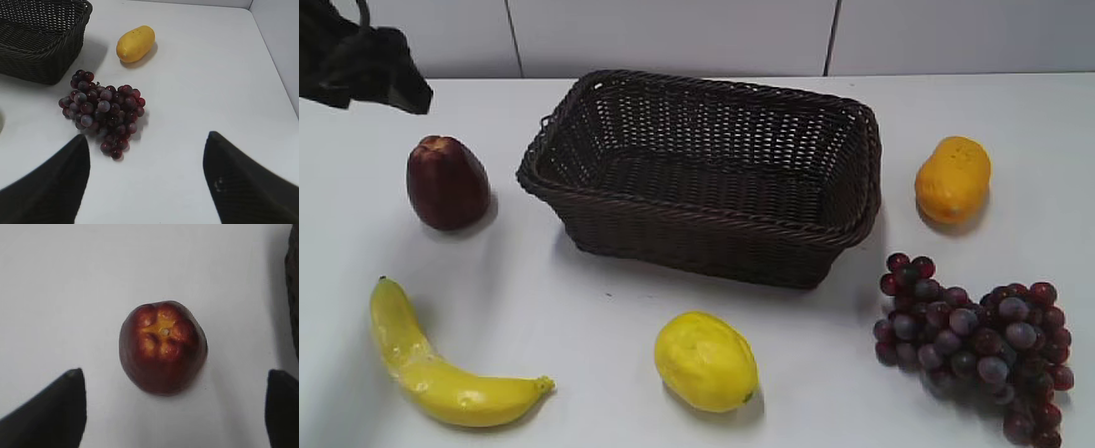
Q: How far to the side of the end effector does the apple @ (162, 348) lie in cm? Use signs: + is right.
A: -0.6
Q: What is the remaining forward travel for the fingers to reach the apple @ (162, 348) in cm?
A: 10.2
